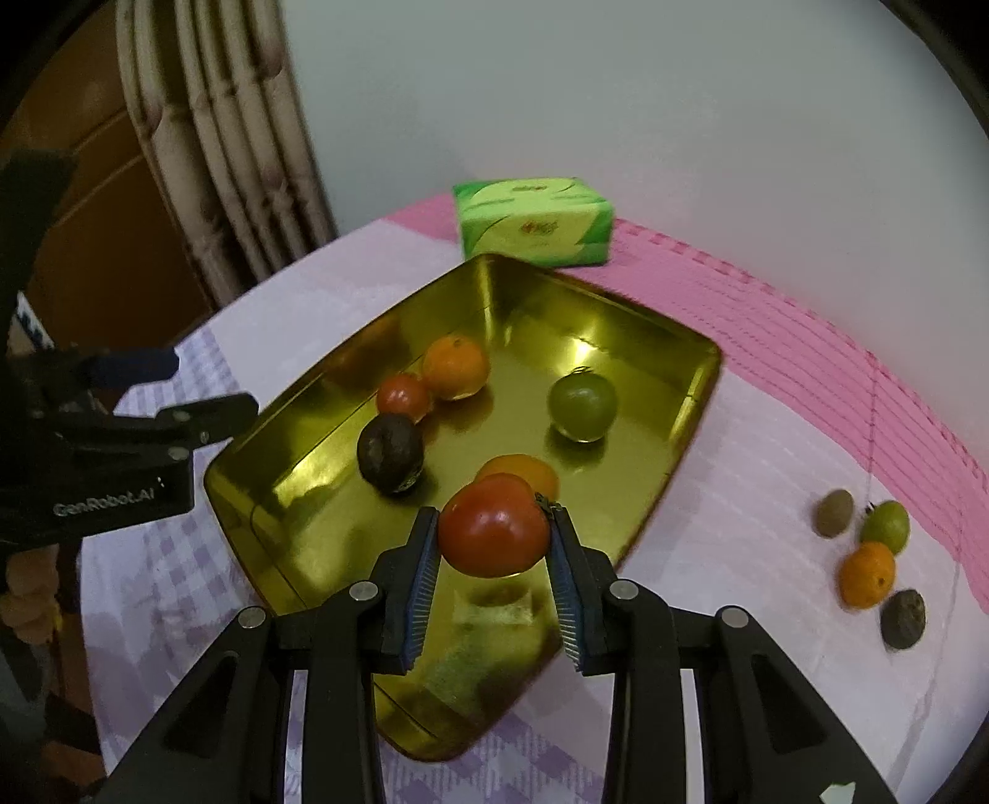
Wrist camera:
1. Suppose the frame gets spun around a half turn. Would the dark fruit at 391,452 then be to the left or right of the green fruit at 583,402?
right
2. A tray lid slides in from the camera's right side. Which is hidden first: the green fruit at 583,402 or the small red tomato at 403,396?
the green fruit
